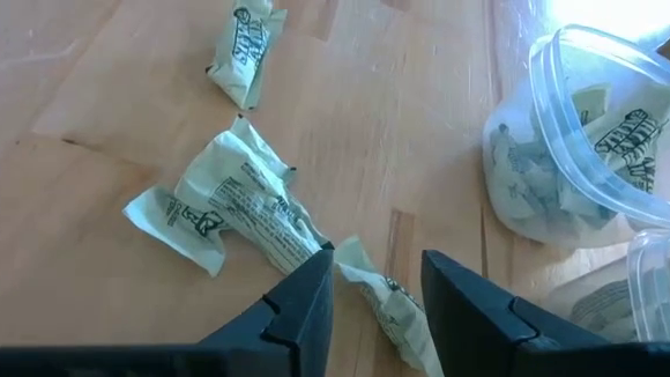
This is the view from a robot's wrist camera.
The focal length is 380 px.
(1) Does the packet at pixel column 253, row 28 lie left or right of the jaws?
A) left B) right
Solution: A
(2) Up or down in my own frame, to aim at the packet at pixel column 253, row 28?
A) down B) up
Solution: B
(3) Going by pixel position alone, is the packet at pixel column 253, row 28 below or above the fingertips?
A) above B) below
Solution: A
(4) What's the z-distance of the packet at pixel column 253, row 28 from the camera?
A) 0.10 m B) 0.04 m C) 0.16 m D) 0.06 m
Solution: C
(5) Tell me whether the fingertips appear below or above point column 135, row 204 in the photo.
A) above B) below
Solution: B
